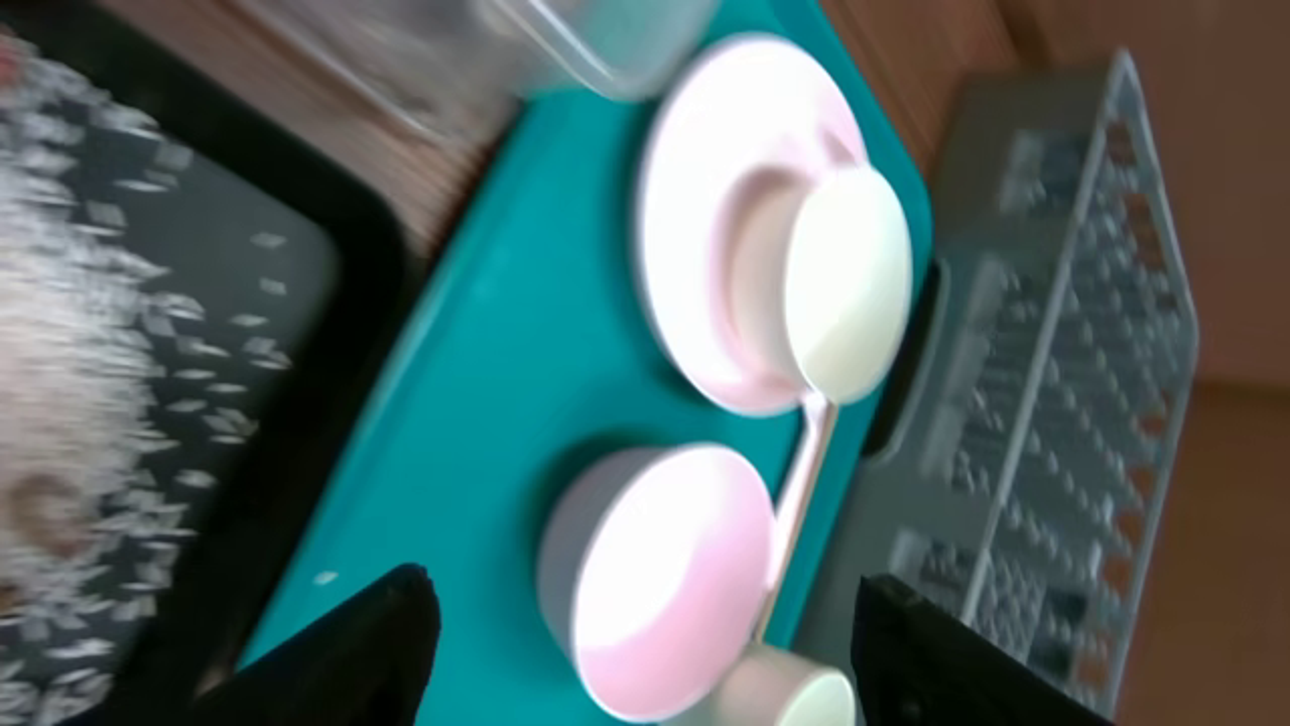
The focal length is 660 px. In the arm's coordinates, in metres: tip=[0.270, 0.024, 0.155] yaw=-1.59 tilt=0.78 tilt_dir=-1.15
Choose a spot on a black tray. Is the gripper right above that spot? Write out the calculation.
Black tray: pixel (234, 557)
Going straight down, the gripper lands at: (336, 420)
Gap right in the image ≈ -0.028 m
Gap up in the image ≈ -0.040 m
Image right, in the arm's axes = (cos(yaw), sin(yaw)) = (cos(-1.59), sin(-1.59)) = (-0.019, -1.000)
Image up, in the arm's axes = (-sin(yaw), cos(yaw)) = (1.000, -0.019)
Move = gap right × image right + gap up × image up = -0.028 × (-0.019, -1.000) + (-0.040) × (1.000, -0.019) = (-0.039, 0.029) m
Target = tip + move = (0.270, 0.024) + (-0.039, 0.029) = (0.231, 0.053) m
Distance to move = √((-0.039)² + 0.029²) = 0.049 m
Lined up (within 0.02 m)? 0.049 ≥ 0.02, so no
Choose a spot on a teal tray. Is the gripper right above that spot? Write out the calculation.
Teal tray: pixel (531, 384)
Going straight down, the gripper lands at: (336, 420)
Gap right in the image ≈ 0.083 m
Gap up in the image ≈ -0.001 m
Image right, in the arm's axes = (cos(yaw), sin(yaw)) = (cos(-1.59), sin(-1.59)) = (-0.019, -1.000)
Image up, in the arm's axes = (-sin(yaw), cos(yaw)) = (1.000, -0.019)
Move = gap right × image right + gap up × image up = 0.083 × (-0.019, -1.000) + (-0.001) × (1.000, -0.019) = (-0.003, -0.083) m
Target = tip + move = (0.270, 0.024) + (-0.003, -0.083) = (0.267, -0.059) m
Distance to move = √((-0.003)² + (-0.083)²) = 0.083 m
Lined up (within 0.02 m)? 0.083 ≥ 0.02, so no
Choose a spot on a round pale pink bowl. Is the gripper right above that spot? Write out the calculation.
Round pale pink bowl: pixel (656, 541)
Going straight down, the gripper lands at: (336, 420)
Gap right in the image ≈ 0.153 m
Gap up in the image ≈ -0.088 m
Image right, in the arm's axes = (cos(yaw), sin(yaw)) = (cos(-1.59), sin(-1.59)) = (-0.019, -1.000)
Image up, in the arm's axes = (-sin(yaw), cos(yaw)) = (1.000, -0.019)
Move = gap right × image right + gap up × image up = 0.153 × (-0.019, -1.000) + (-0.088) × (1.000, -0.019) = (-0.091, -0.151) m
Target = tip + move = (0.270, 0.024) + (-0.091, -0.151) = (0.179, -0.127) m
Distance to move = √((-0.091)² + (-0.151)²) = 0.176 m
Lined up (within 0.02 m)? 0.176 ≥ 0.02, so no
